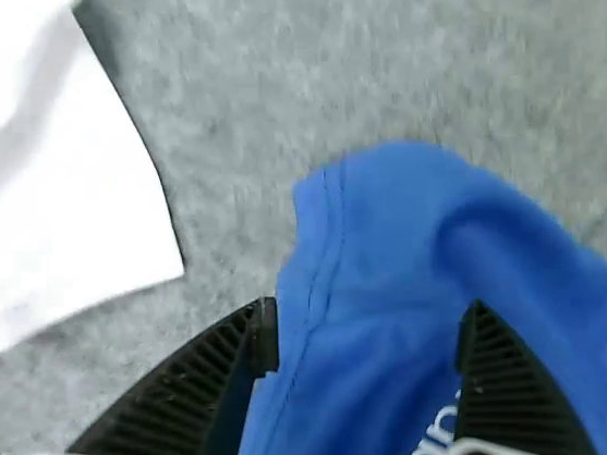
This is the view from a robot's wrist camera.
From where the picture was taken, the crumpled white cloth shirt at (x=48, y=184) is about seventeen centimetres away.
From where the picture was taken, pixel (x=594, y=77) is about twenty centimetres away.
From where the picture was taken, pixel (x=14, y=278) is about seventeen centimetres away.
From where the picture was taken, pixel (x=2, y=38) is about sixteen centimetres away.
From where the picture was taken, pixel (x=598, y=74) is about twenty centimetres away.
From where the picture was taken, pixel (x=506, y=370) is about ten centimetres away.
